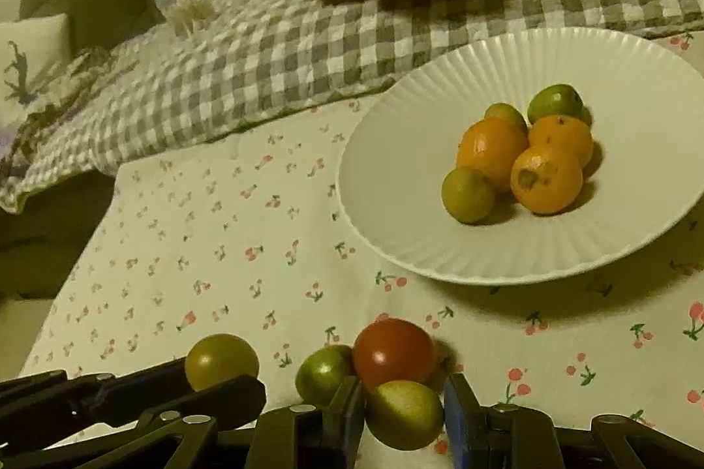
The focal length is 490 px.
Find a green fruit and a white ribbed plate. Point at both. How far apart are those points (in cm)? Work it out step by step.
Green fruit: pixel (404, 412), depth ≈ 12.6 cm
White ribbed plate: pixel (654, 109), depth ≈ 23.3 cm
Difference across the image ≈ 18.6 cm
Depth difference = 23.3 - 12.6 = 10.7 cm
Distance = √(difference across the image² + depth difference²) = √(18.6² + 10.7²) = 21.5 cm
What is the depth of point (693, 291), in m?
0.19
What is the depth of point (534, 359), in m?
0.20
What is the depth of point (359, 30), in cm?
37.6
